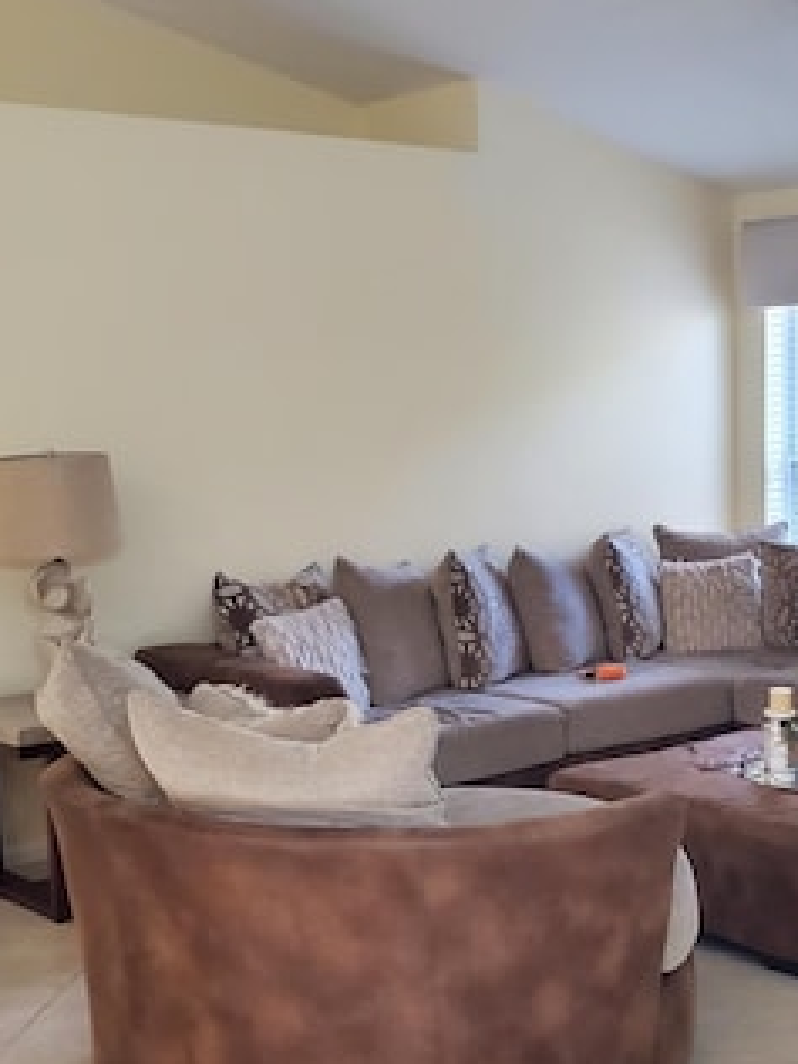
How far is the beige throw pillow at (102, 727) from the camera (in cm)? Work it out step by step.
Opposite edges: (50, 652), (177, 700)
Real size ≈ 27.0 cm
Apparent size = sqrt((177 - 50)^2 + (700 - 652)^2) = 136 px
Focal length ≈ 1600 px
Distance from the camera = focal length * real size / apparent size = 1600 * 27.0 / 136 = 317.6 cm
